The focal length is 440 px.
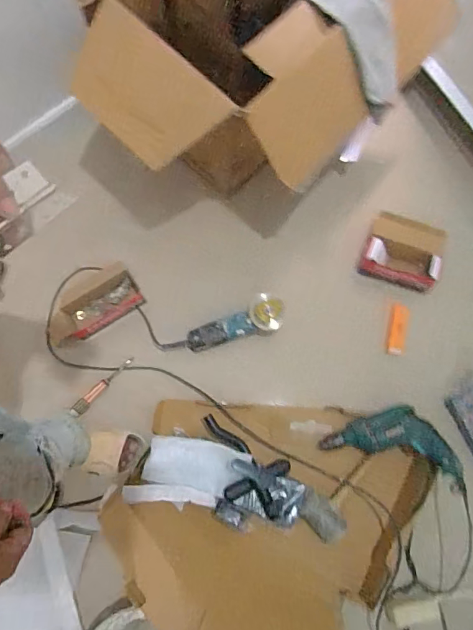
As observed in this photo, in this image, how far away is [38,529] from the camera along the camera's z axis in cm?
99.6

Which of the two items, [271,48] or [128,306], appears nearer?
[271,48]

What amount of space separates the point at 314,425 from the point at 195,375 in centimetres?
32.4

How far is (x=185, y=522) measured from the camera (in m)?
0.957

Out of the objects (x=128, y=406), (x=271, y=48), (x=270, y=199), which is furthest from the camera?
(x=270, y=199)

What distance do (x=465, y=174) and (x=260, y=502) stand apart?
101.7 centimetres

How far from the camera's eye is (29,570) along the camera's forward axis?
3.168 ft

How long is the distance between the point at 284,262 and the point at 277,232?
89 millimetres

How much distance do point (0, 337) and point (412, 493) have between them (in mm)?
1066

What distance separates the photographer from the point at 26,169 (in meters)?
0.408

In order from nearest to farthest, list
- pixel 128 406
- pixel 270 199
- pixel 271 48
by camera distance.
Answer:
pixel 271 48 < pixel 128 406 < pixel 270 199

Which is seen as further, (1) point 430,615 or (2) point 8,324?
(2) point 8,324

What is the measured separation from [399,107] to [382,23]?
346 mm

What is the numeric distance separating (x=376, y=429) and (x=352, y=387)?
0.118 metres

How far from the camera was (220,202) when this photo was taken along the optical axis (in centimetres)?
124.5

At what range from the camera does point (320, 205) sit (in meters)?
1.240

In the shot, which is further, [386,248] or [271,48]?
[386,248]

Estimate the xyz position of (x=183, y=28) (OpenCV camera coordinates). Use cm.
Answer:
(-11.3, -61.4, 93.4)

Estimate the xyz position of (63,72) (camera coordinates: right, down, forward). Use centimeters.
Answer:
(-38.6, -54.0, 96.9)

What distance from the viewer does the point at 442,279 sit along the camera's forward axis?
1.180m

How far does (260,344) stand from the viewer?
116.2 centimetres

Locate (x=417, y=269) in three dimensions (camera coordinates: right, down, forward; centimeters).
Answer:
(47.8, -12.0, 114.8)

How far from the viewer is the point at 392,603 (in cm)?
95.2
